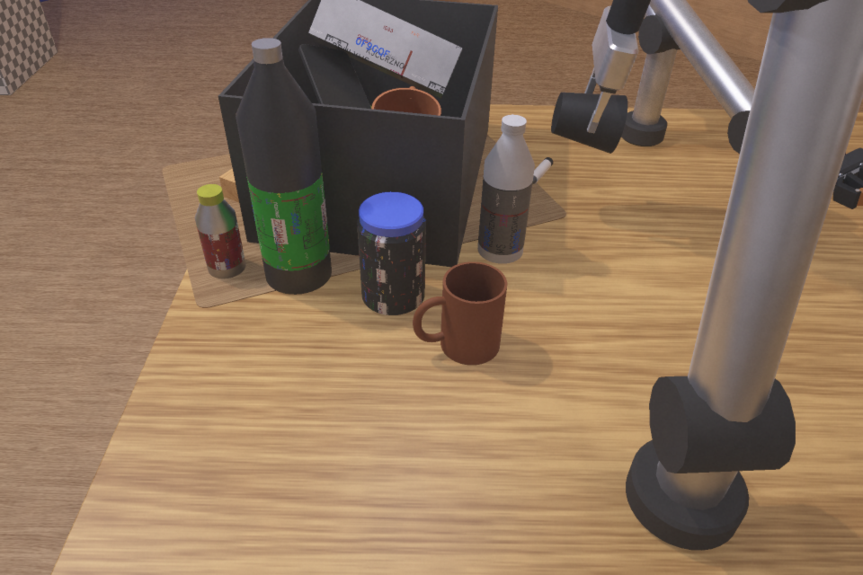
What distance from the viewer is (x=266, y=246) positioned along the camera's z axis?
0.835 m

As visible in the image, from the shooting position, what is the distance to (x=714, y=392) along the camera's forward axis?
1.758 feet

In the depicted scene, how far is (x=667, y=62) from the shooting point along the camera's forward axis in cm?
110.4

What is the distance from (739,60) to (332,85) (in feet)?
9.293

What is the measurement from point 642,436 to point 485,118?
0.612 meters

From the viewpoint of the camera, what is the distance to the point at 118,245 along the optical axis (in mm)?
2005

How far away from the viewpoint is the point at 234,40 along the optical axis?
10.555 feet

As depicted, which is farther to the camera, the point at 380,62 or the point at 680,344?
the point at 380,62

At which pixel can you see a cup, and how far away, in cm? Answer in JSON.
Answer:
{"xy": [580, 115], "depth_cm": 90.6}

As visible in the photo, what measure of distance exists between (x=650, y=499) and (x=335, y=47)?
0.738 meters

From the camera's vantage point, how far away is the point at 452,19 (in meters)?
1.099

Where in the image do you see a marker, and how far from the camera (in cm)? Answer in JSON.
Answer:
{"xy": [542, 169], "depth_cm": 109.4}

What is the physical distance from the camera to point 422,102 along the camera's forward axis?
2.969 feet

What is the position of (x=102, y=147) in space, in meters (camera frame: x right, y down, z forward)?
(-1.188, -0.504, 2.436)

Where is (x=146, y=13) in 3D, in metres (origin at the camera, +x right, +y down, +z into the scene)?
(-1.460, -1.405, 3.467)

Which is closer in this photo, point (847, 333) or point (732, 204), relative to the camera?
point (732, 204)

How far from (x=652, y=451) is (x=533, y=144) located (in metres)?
0.671

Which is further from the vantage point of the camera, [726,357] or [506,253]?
[506,253]

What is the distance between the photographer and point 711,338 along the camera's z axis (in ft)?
1.719
